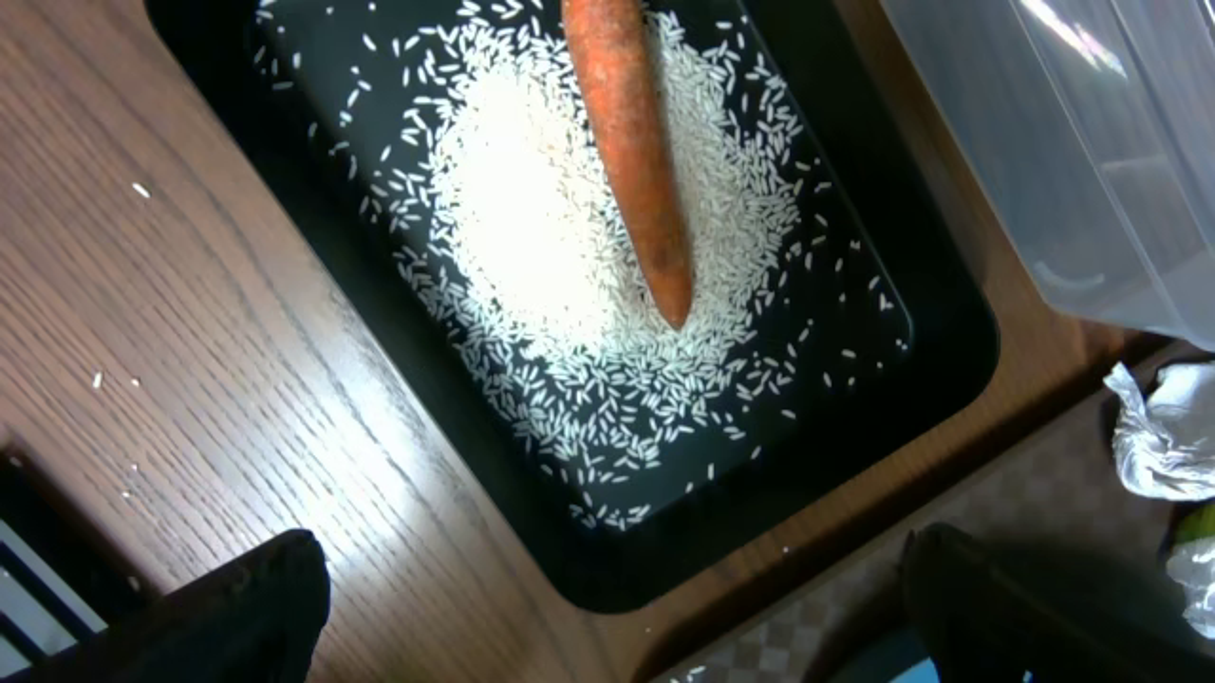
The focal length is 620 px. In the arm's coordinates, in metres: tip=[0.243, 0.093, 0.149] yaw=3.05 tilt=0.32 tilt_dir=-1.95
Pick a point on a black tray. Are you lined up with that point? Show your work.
Black tray: at (614, 570)
Spot straight below the gripper: (574, 369)
Gap right in the image ≈ 0.015 m
Gap up in the image ≈ -0.081 m
Image right, in the arm's axes = (cos(yaw), sin(yaw)) = (cos(3.05), sin(3.05)) = (-0.996, 0.091)
Image up, in the arm's axes = (-sin(yaw), cos(yaw)) = (-0.091, -0.996)
Move = gap right * image right + gap up * image up = 0.015 * (-0.996, 0.091) + (-0.081) * (-0.091, -0.996) = (-0.008, 0.082) m
New position = tip + move = (0.243, 0.093) + (-0.008, 0.082) = (0.235, 0.175) m
Distance to move = sqrt((-0.008)^2 + 0.082^2) = 0.082 m
Lined up (within 0.02 m)? 0.082 >= 0.02, so no
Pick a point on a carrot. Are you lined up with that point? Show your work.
Carrot: at (604, 31)
Spot straight below the gripper: (574, 369)
Gap right in the image ≈ 0.009 m
Gap up in the image ≈ 0.120 m
Image right, in the arm's axes = (cos(yaw), sin(yaw)) = (cos(3.05), sin(3.05)) = (-0.996, 0.091)
Image up, in the arm's axes = (-sin(yaw), cos(yaw)) = (-0.091, -0.996)
Move = gap right * image right + gap up * image up = 0.009 * (-0.996, 0.091) + 0.120 * (-0.091, -0.996) = (-0.020, -0.119) m
New position = tip + move = (0.243, 0.093) + (-0.020, -0.119) = (0.223, -0.026) m
Distance to move = sqrt((-0.020)^2 + (-0.119)^2) = 0.121 m
Lined up (within 0.02 m)? 0.121 >= 0.02, so no
